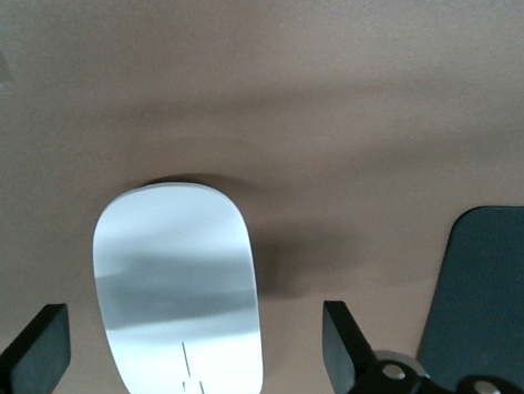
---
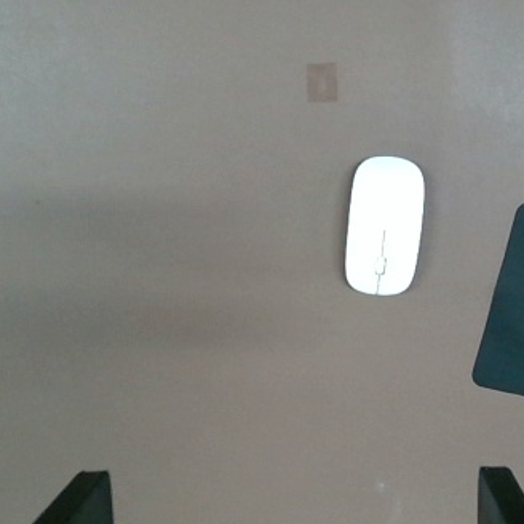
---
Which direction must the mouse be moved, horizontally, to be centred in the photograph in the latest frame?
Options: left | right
left

